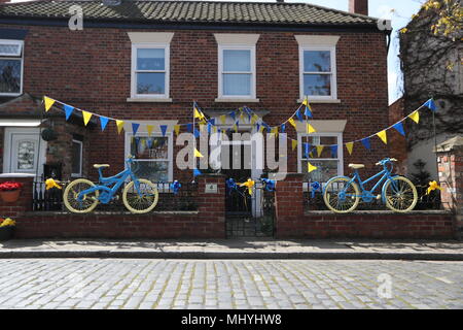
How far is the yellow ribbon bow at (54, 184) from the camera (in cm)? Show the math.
Edge pixels: (45, 185), (61, 185)
Real size ≈ 35.9 cm
Apparent size = 61 − 45 = 16 px
Focal length ≈ 330 px
Distance = focal length × real size ÷ apparent size = 330 × 35.9 ÷ 16 = 740.4 cm
